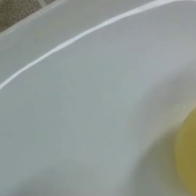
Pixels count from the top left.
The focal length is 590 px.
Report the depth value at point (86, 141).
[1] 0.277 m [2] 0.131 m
[1]
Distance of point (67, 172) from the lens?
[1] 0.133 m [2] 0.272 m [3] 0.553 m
[2]
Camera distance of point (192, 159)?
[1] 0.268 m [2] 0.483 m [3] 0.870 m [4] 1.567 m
[1]
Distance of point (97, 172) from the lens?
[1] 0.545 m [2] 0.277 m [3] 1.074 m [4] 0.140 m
[2]
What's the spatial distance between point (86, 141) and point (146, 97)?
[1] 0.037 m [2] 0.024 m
[1]
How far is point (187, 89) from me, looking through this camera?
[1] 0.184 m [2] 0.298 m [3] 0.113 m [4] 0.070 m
[2]
